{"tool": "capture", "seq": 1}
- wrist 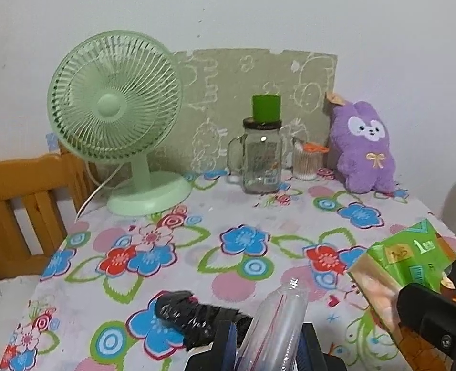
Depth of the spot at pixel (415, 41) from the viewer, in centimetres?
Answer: It's roughly 58.0 cm from the lens.
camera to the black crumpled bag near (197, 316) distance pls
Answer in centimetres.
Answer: Roughly 26.8 cm from the viewpoint.
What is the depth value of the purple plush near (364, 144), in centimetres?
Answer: Around 57.0 cm.
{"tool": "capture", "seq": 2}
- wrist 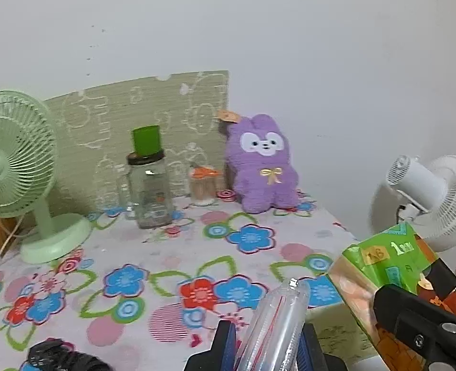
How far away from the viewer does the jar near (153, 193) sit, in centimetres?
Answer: About 53.6 cm.
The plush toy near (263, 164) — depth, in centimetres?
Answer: The plush toy near (263, 164) sits about 58.9 cm away.
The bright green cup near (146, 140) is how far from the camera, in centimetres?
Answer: It's about 51.4 cm away.
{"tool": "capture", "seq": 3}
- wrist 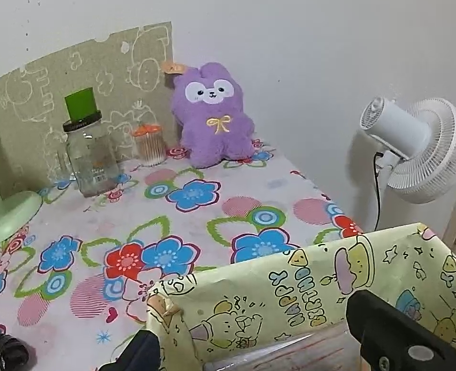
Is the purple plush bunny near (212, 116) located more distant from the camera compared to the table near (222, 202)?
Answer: yes
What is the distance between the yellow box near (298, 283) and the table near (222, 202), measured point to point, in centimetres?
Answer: It's about 25.7 cm.
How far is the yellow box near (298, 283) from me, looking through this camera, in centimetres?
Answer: Roughly 17.4 cm from the viewpoint.
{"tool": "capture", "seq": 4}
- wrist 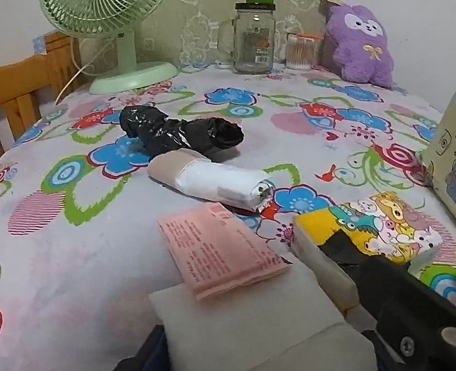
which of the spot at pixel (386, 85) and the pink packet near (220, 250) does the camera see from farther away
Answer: The spot at pixel (386, 85).
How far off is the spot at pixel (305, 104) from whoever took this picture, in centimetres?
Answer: Somewhere near 37.4 cm.
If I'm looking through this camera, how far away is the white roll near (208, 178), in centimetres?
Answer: Depth: 19.3 cm.
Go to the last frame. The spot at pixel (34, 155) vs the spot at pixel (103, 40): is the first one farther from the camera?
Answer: no
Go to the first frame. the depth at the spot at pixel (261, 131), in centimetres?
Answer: About 53.4 cm.
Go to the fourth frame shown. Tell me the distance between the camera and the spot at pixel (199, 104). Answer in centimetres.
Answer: 37.5 cm.
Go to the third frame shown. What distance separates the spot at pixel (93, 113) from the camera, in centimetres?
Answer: It's about 46.2 cm away.
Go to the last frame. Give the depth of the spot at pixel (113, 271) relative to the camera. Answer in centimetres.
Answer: 15.1 cm from the camera.
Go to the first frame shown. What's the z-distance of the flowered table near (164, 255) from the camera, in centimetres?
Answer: It's 41.2 cm away.
